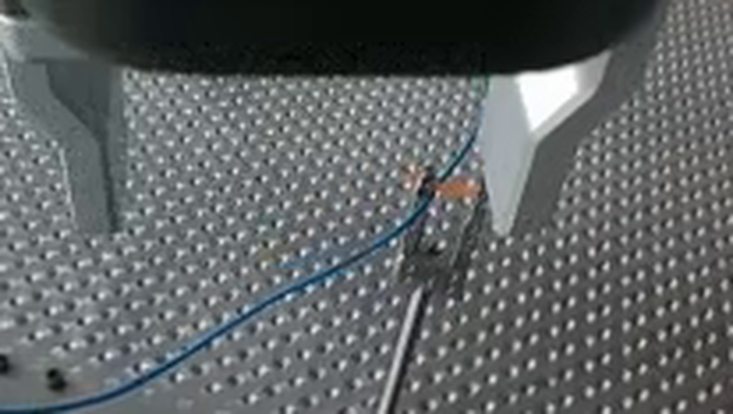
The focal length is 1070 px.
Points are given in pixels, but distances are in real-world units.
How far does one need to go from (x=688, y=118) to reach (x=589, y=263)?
20.9 centimetres

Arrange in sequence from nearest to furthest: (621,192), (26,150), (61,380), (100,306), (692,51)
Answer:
(61,380)
(100,306)
(26,150)
(621,192)
(692,51)

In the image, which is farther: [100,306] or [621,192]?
[621,192]

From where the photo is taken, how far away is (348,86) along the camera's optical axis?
31.60 inches

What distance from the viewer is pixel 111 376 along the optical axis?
0.553m

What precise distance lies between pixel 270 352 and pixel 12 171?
0.700 ft

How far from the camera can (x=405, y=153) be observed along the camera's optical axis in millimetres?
750

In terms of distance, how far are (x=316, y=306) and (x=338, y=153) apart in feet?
0.485

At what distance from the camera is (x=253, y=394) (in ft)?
1.846

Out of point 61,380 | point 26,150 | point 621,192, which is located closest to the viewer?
point 61,380

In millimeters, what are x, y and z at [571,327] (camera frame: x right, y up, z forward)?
(117, -69, 646)

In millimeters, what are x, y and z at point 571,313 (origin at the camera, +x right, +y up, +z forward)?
(119, -62, 655)

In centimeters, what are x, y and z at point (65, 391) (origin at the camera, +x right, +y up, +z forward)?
(-15.4, -9.5, 54.1)

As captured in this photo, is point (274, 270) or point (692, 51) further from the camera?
point (692, 51)

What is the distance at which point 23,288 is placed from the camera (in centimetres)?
58.9

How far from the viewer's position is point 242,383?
0.567 m

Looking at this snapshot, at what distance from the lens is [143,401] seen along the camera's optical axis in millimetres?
546

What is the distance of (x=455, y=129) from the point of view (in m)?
0.783

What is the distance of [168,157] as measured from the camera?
70.1cm

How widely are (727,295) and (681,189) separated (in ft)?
0.337

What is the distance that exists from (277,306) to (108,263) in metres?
0.102

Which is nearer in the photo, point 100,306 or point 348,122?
point 100,306

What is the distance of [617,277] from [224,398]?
0.267 metres
